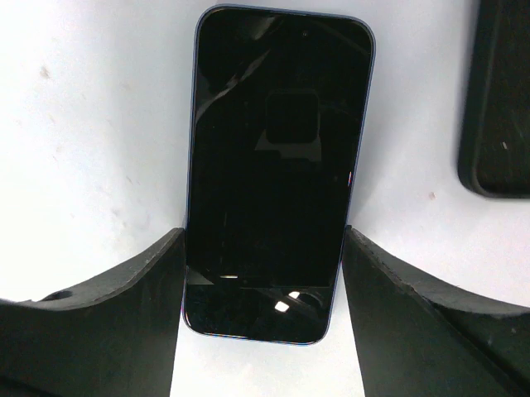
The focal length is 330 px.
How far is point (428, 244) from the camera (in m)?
0.15
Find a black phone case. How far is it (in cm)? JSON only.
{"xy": [497, 99], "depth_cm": 13.6}
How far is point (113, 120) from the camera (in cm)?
14.7
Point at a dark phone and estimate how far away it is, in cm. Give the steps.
Pixel: (277, 149)
Endpoints: (190, 167), (351, 183)
Apparent size = √((351 − 190)² + (183 − 167)²) = 162 px
Real size ≈ 6.9 cm
Depth = focal length × real size / apparent size = 330 × 6.9 / 162 = 14.1 cm
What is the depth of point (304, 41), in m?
0.12
